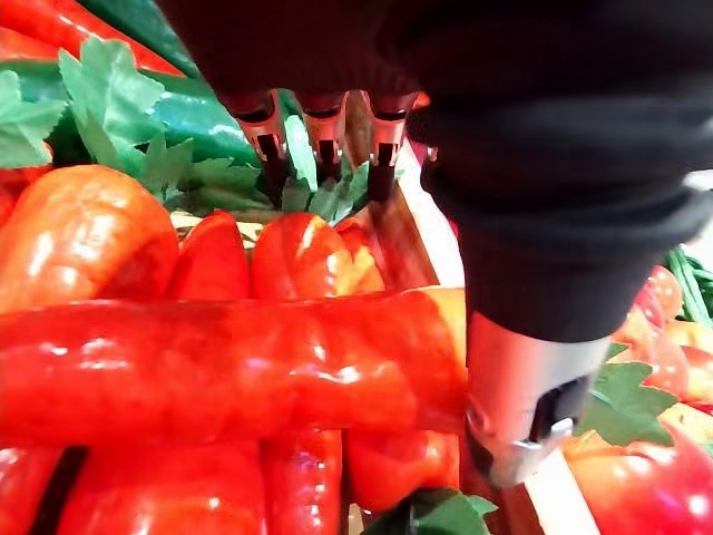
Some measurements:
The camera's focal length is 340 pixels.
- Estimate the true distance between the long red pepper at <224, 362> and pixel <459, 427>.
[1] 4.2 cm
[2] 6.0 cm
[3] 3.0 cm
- [2]
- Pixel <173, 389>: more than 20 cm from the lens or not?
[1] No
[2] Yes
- [1]
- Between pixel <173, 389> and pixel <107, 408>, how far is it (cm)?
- 1.2 cm
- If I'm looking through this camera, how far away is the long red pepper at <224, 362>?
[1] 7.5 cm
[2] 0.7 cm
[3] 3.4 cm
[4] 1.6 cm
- [1]
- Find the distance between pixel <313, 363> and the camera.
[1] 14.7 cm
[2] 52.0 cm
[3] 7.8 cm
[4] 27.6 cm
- [3]
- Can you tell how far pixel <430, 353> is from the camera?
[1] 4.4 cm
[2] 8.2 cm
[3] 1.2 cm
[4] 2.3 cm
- [2]
